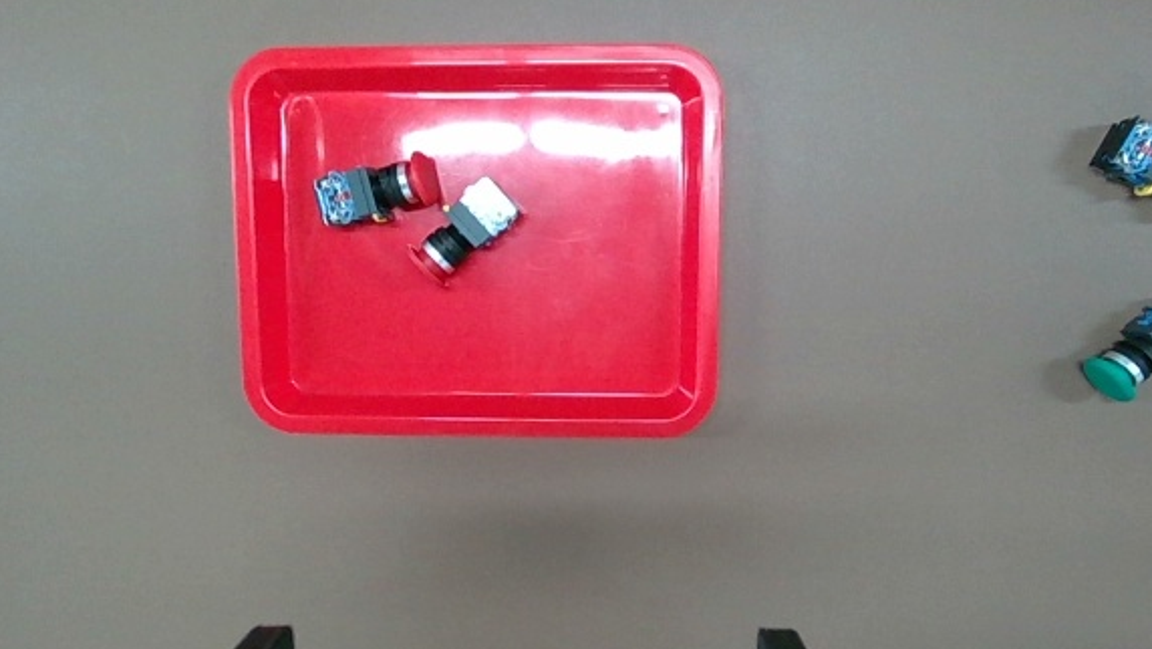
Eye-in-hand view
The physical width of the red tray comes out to 33.2 centimeters.
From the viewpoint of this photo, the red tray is 56.2 centimeters away.
